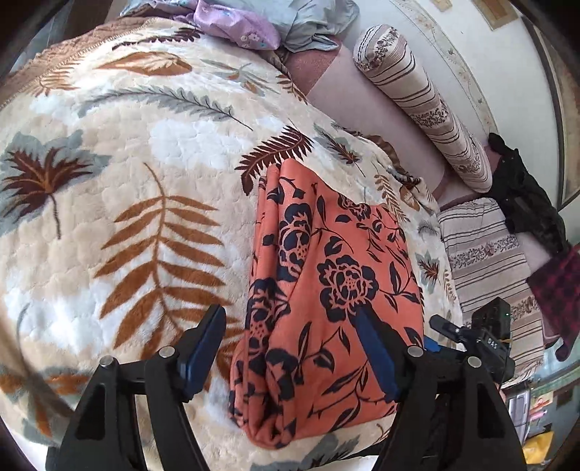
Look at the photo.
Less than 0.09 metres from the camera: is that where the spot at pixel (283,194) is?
Nope.
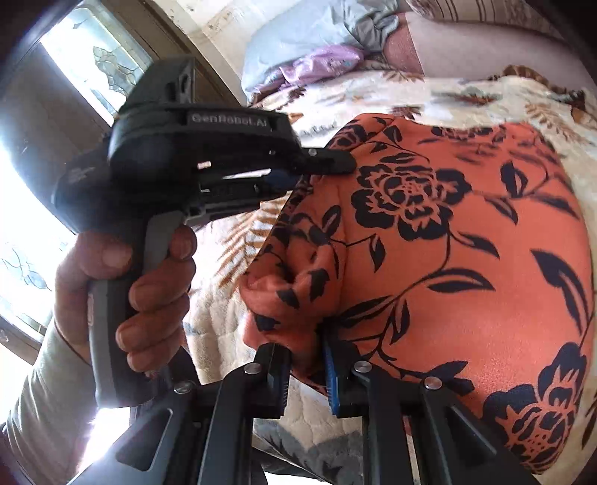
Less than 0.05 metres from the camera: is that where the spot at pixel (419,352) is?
Nope.
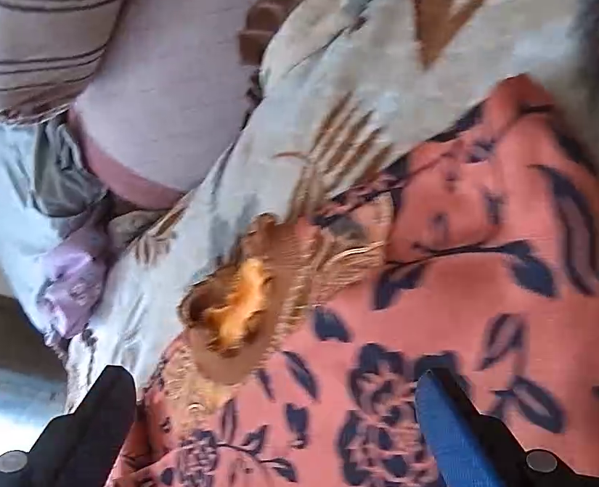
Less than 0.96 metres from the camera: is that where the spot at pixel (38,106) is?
Yep.
